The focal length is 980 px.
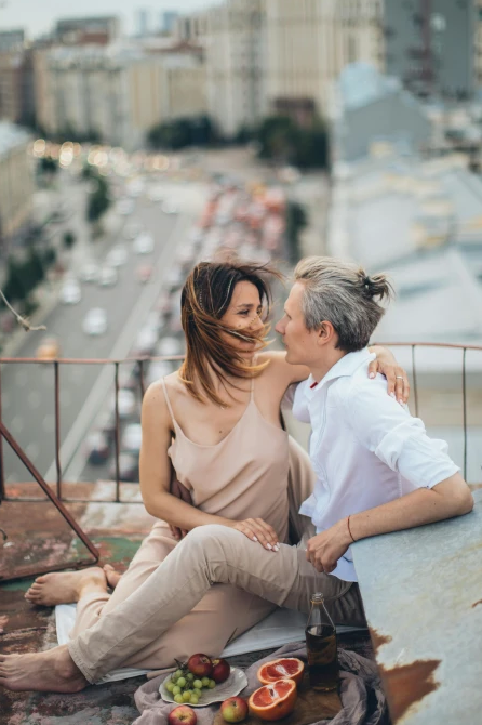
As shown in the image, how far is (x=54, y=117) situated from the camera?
2667 inches

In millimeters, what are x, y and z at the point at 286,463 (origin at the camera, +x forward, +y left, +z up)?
(2509, -117, -257)

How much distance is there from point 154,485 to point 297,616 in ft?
1.59

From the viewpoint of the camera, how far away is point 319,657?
7.16 feet

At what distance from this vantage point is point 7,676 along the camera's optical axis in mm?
2303

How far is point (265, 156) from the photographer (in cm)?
5383

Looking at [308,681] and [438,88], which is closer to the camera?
[308,681]

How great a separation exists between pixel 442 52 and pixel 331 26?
2926cm

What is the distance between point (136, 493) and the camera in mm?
3545

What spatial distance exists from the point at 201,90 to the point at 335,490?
2844 inches

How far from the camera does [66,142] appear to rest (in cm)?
6584

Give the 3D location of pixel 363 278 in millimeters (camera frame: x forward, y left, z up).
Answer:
(2293, -286, 195)

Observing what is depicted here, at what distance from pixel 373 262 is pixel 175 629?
11.8 meters

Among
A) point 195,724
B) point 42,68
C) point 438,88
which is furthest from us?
point 42,68

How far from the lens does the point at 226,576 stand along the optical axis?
2263mm

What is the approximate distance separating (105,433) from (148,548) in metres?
18.6

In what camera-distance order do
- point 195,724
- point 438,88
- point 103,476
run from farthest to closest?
point 438,88
point 103,476
point 195,724

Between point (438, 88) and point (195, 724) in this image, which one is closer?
point (195, 724)

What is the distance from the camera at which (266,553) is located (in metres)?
2.28

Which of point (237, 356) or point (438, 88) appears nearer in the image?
point (237, 356)

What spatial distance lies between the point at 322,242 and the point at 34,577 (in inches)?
1209

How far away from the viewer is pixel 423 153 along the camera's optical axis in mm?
21736

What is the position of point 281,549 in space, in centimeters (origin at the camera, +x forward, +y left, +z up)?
(231, -9, -44)
